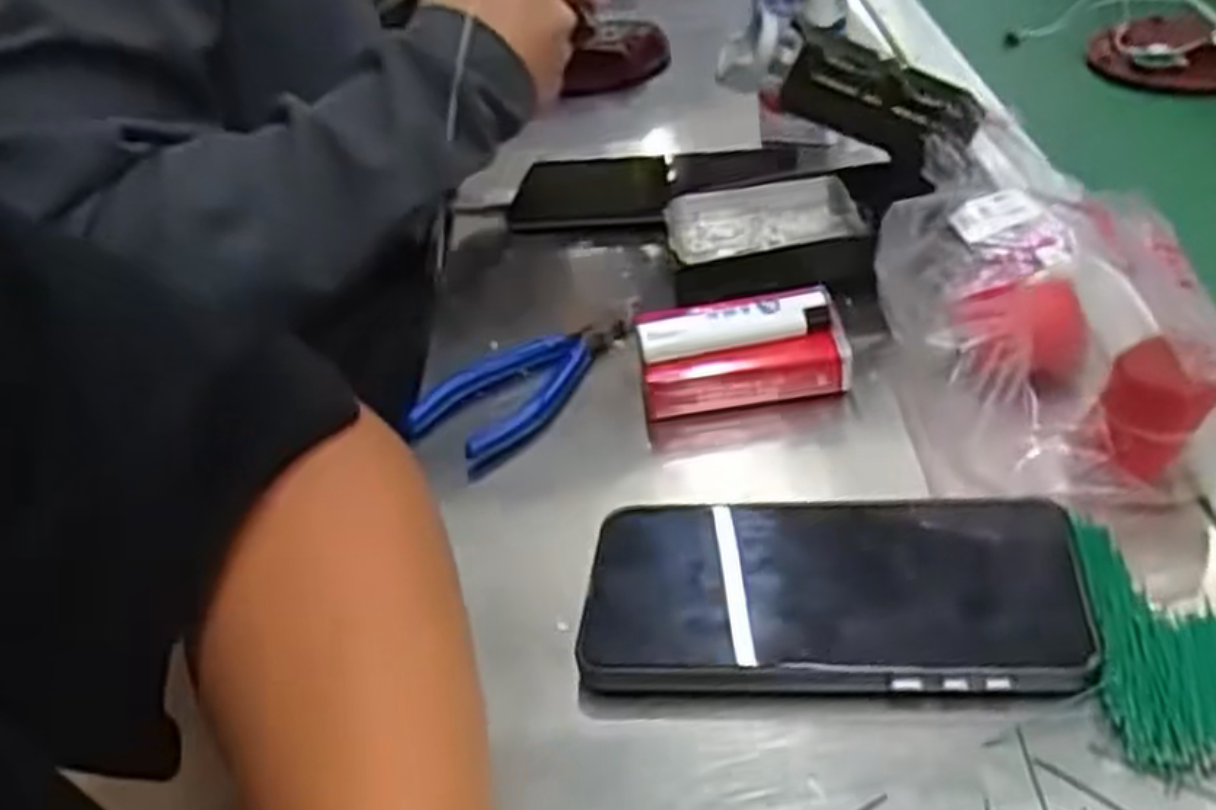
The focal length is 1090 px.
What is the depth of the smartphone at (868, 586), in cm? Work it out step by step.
Edge pixels: (585, 596), (1086, 596)
Physical size across the view ≈ 16.9 cm
Size in the image = 1086 − 585 = 501 px
Depth = focal length × physical size / size in the image = 1090 × 16.9 / 501 = 36.8 cm
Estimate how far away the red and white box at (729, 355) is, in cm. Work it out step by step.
Edge pixels: (639, 372), (846, 337)
Physical size across the view ≈ 8.9 cm
Size in the image = √((846 − 639)² + (372 − 337)²) = 210 px
Depth = focal length × physical size / size in the image = 1090 × 8.9 / 210 = 46.2 cm
